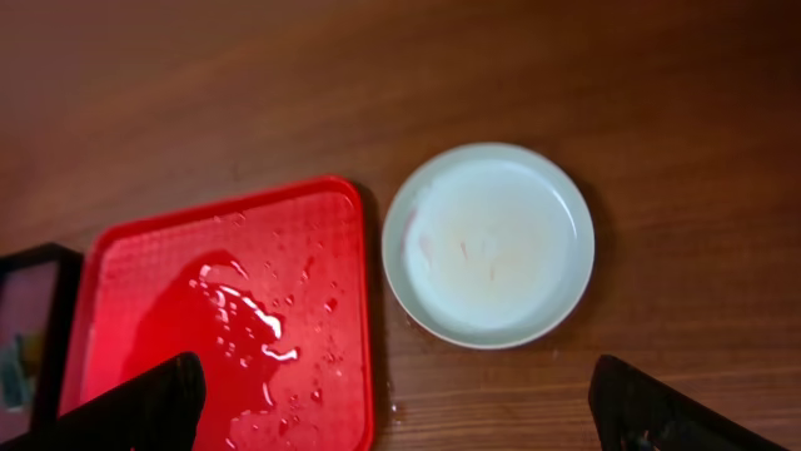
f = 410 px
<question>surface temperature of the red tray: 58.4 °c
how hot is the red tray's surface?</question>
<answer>58.4 °c</answer>
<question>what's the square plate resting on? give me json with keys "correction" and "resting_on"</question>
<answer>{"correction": "the plate is round, not square", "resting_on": "a brown wooden surface"}</answer>
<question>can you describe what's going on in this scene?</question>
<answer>a pale round plate sits on a brown wooden table next to a red tray with liquid pooled and splashed on it. part of a dark-edged object shows at the left, and two black gripper fingers poke in from the bottom corners.</answer>
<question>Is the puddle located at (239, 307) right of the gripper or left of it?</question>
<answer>I'd say left.</answer>
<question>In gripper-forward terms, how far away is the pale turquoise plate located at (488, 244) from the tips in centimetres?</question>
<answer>26.5 cm forward.</answer>
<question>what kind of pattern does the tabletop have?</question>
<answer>it has a brown wood grain with darker streaks running across it.</answer>
